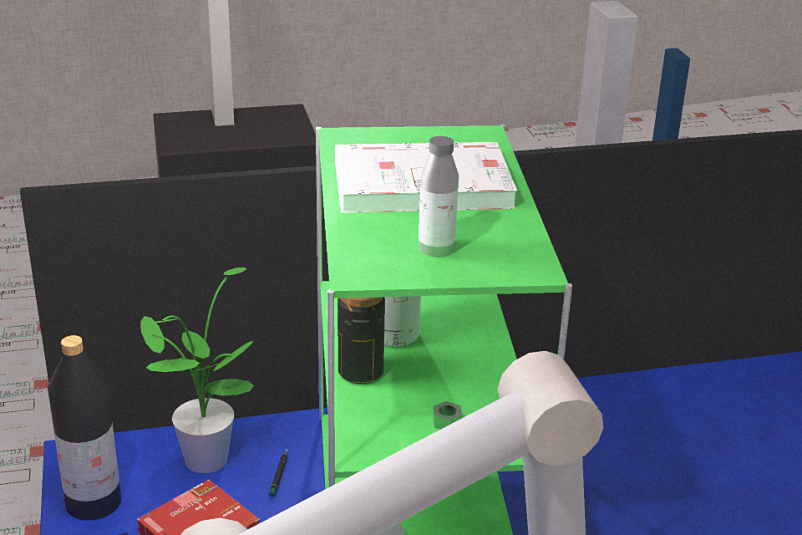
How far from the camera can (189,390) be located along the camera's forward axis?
242.3cm

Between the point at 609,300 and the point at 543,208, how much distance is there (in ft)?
0.966

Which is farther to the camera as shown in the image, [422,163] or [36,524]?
[36,524]

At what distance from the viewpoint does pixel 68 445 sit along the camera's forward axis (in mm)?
1797

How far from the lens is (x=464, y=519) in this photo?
1879 millimetres

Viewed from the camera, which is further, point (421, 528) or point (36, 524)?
point (36, 524)

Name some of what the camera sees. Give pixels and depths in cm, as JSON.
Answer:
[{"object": "bottle", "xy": [439, 200], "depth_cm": 144.6}, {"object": "pen", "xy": [278, 474], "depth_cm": 196.3}]

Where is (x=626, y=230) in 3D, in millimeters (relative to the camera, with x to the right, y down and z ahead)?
(474, -78, 2474)

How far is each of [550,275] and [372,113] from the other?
3607 millimetres

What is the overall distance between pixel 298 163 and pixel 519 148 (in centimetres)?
227.2

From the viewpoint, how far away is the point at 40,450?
3.248 metres

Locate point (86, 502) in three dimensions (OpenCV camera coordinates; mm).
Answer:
(-494, 369, 1852)

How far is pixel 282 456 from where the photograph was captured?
78.84 inches

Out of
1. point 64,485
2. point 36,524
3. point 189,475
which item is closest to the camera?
point 64,485

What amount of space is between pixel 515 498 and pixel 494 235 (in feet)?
1.921

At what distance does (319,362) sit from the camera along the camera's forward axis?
204.7 cm

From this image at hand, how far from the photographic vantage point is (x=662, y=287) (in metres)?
2.570

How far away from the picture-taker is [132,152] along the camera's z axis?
468.0 centimetres
